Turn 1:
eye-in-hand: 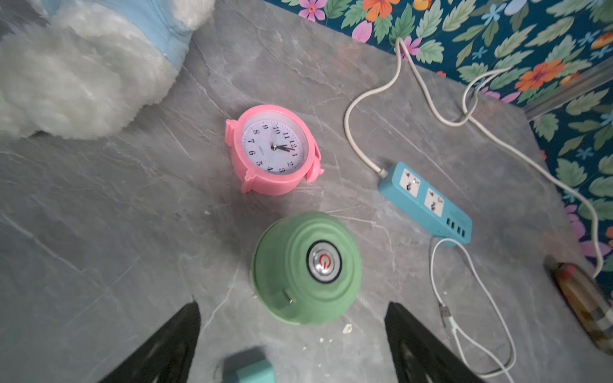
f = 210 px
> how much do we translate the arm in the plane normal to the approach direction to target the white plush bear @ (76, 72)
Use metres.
0.14 m to the left / 0.09 m up
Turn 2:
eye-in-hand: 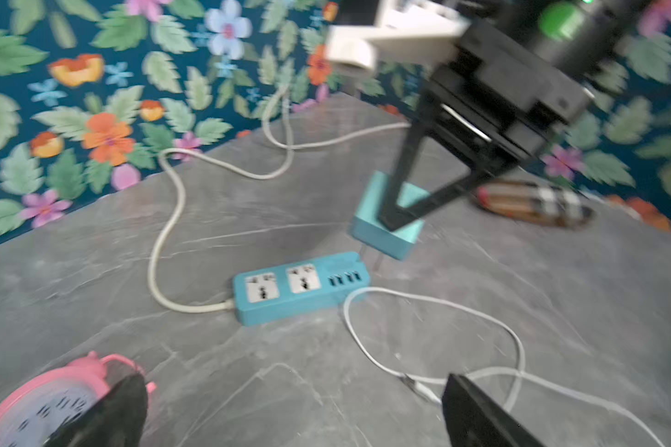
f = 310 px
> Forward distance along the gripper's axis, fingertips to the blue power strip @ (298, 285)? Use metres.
0.22 m
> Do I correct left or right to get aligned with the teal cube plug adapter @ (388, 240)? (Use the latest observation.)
Right
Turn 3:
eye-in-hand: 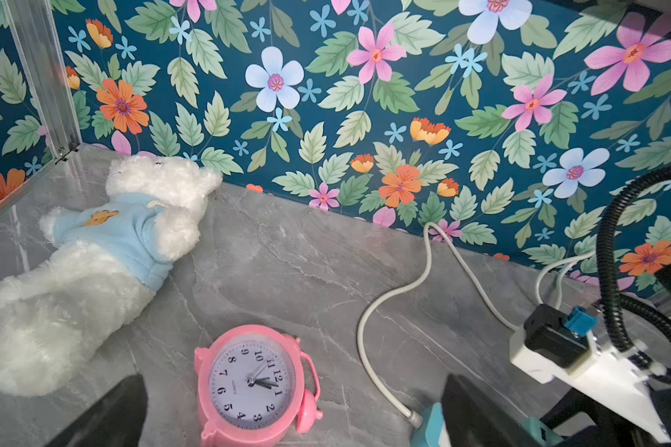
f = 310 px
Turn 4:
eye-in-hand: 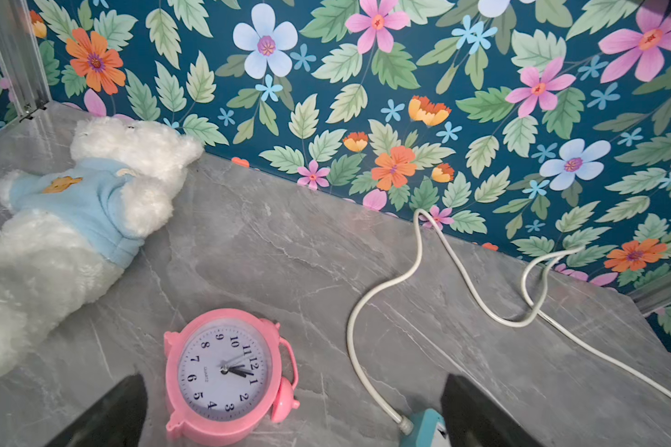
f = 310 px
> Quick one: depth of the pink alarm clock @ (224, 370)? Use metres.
0.28 m
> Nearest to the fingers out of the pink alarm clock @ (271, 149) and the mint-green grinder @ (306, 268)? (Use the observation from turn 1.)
The mint-green grinder
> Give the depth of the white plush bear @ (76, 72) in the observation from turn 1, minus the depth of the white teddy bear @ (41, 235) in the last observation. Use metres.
-0.12 m
